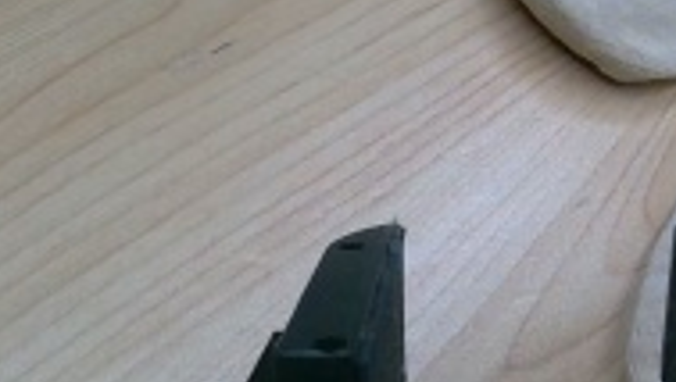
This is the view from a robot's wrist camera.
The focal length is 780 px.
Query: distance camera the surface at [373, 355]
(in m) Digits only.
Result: 0.077
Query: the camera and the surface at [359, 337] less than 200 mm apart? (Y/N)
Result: Y
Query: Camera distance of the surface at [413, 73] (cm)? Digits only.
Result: 19.3
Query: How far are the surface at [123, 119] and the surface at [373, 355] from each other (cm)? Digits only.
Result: 12.7
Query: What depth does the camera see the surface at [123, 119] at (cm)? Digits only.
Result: 18.9
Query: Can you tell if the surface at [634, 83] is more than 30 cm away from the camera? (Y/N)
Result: N
